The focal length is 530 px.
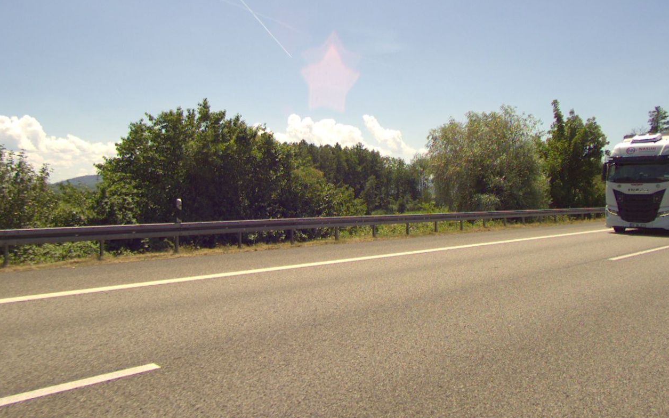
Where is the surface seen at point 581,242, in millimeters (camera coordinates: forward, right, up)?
(16966, 7451, -977)

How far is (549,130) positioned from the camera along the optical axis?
33.8 m

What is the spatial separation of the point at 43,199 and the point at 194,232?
461 centimetres

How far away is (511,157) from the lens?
34231 mm

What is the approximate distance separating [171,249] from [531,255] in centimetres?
882

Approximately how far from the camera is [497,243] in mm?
16483

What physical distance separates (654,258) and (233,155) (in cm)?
1222

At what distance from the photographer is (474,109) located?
34990 mm

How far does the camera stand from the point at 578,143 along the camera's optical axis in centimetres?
3923

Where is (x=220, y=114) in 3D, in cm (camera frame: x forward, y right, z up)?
(1672, -368, 292)

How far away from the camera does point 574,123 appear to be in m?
40.7

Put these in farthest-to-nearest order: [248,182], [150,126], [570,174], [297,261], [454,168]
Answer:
[570,174] > [454,168] > [248,182] > [150,126] > [297,261]

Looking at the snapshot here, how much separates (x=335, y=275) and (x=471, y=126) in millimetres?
25311

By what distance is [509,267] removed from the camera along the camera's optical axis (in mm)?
11046

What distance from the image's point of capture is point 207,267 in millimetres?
10345

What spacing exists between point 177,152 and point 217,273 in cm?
734

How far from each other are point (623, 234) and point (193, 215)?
619 inches

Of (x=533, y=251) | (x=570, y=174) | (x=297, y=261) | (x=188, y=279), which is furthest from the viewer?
(x=570, y=174)

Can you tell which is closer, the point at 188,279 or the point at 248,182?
the point at 188,279

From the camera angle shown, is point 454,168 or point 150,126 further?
point 454,168

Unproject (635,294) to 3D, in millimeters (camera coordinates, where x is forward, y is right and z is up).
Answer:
(8295, 4378, -1200)

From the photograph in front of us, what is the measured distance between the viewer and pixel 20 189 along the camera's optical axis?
12.9 meters

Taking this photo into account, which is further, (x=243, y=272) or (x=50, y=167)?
(x=50, y=167)
